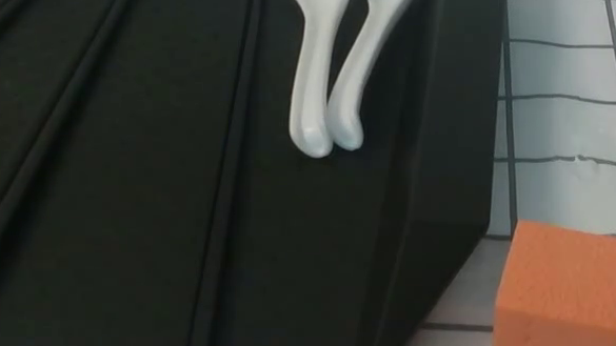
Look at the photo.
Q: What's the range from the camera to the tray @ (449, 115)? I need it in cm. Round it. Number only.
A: 35
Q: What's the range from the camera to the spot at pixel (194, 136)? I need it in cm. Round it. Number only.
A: 40
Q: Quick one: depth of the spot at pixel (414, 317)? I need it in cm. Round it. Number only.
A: 29
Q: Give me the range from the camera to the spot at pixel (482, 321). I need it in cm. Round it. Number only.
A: 31
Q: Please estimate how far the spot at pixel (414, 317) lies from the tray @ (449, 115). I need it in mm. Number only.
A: 92
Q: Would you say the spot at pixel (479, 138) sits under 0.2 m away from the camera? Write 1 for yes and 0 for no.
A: 0
